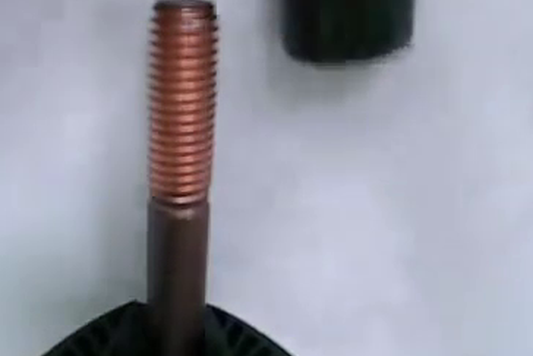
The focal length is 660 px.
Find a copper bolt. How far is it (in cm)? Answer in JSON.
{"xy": [183, 49], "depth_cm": 10.1}
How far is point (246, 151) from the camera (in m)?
0.123
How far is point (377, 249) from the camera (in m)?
0.136
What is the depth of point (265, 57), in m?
0.115
